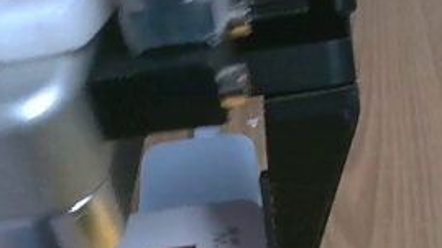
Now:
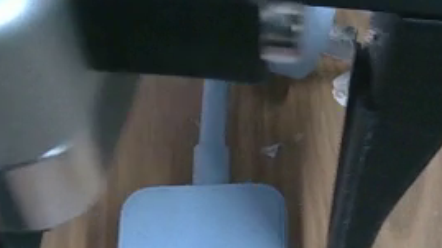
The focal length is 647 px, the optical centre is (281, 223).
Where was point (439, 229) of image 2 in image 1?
[376, 165]
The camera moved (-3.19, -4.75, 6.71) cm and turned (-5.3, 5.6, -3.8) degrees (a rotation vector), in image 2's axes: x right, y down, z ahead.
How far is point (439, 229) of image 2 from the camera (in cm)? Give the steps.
Same point in image 1: (376, 165)
Lens distortion: small
With the camera's turn undone = (376, 165) rotated by (5.3, -5.6, 3.8) degrees = (318, 109)
Parallax in x = 318 - 439 = -121 px
Pixels from centre = 318 - 281 = 37 px
Depth = (focal length * move right - pixels from centre * move ahead) / parallax = (647 * (-3.19) - 37 * 6.71) / (-121) = (-2063.93 - 248.27) / (-121) = -2312.2 / (-121) = 19.1 cm
